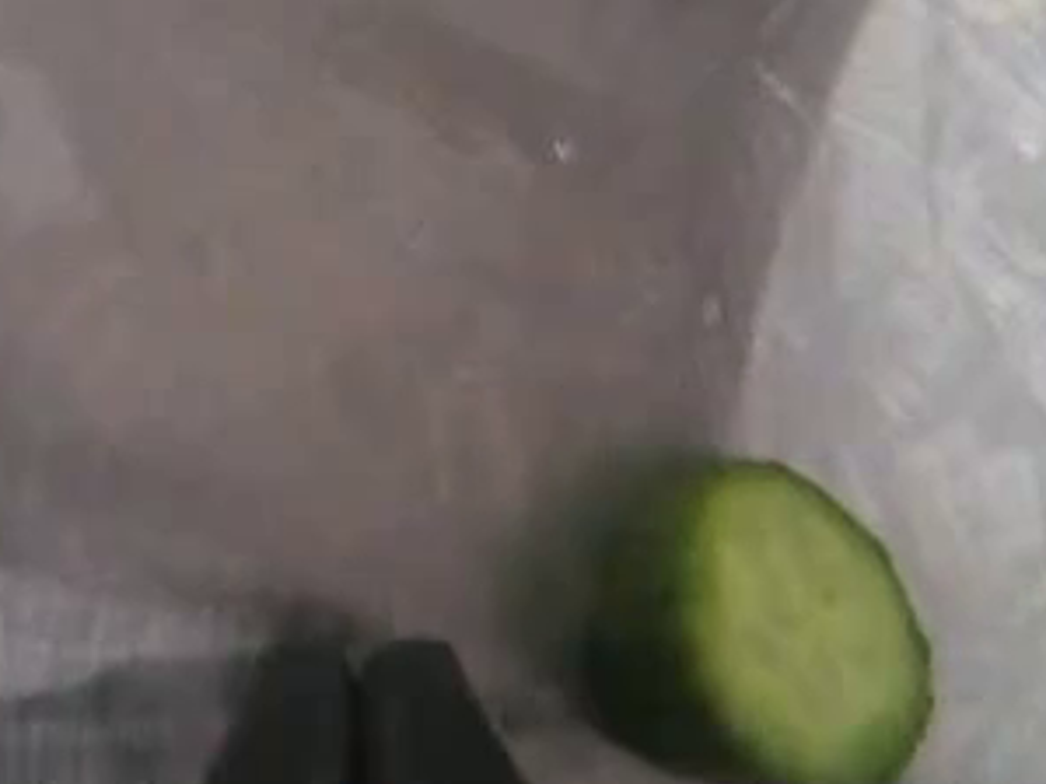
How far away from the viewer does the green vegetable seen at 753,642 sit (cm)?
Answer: 11.3
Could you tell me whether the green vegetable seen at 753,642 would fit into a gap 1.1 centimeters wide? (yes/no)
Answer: no
